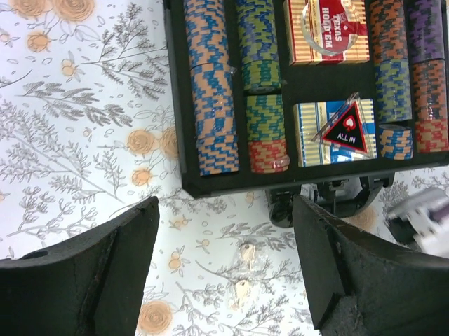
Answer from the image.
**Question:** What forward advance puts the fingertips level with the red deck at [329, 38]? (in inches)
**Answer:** ~8.0 in

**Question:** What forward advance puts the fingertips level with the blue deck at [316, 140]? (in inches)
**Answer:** ~4.8 in

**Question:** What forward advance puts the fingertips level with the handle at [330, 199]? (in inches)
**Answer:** ~3.8 in

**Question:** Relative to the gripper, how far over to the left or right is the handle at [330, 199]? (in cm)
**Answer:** right by 11.9 cm

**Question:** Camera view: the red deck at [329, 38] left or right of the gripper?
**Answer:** right

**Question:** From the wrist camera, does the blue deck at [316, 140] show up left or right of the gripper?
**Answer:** right

